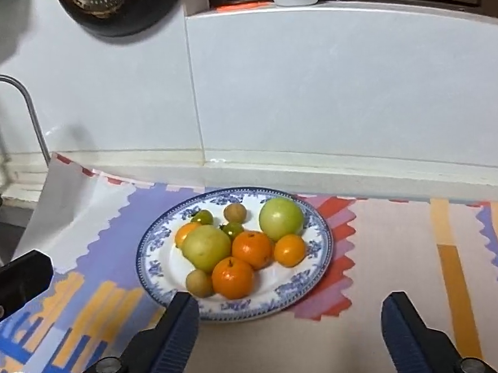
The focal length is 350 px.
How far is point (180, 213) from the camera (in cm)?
42.9
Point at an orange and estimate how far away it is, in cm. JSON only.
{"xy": [233, 277], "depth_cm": 30.9}
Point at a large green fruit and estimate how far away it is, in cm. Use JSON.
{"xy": [205, 246], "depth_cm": 32.9}
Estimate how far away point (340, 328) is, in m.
0.292
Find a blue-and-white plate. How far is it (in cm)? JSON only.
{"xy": [164, 269], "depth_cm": 35.2}
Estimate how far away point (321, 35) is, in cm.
35.8
